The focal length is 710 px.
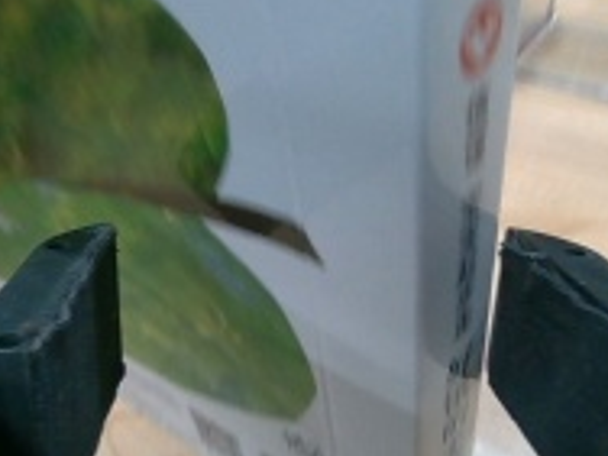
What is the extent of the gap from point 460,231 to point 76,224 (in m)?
0.074

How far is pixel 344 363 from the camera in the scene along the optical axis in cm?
9.0

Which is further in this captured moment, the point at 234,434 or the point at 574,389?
the point at 234,434

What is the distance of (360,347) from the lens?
86 millimetres

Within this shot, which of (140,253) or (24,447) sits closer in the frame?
(24,447)

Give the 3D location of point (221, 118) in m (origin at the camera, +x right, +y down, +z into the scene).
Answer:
(-0.009, -0.012, 0.078)

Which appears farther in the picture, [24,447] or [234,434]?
[234,434]

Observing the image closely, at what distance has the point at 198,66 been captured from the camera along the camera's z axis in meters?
0.075

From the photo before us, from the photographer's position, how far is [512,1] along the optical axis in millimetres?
66

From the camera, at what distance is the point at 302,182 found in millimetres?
76

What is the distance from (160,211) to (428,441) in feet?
0.155

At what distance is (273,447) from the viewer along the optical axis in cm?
12.8

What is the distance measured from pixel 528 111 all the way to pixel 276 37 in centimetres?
21.5

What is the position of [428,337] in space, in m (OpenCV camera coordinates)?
(0.014, 0.012, 0.080)

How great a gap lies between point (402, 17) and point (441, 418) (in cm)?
5.4

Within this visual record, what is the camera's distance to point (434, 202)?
70 mm

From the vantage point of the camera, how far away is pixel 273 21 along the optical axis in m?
0.066

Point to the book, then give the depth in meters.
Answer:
(179, 192), 0.091 meters
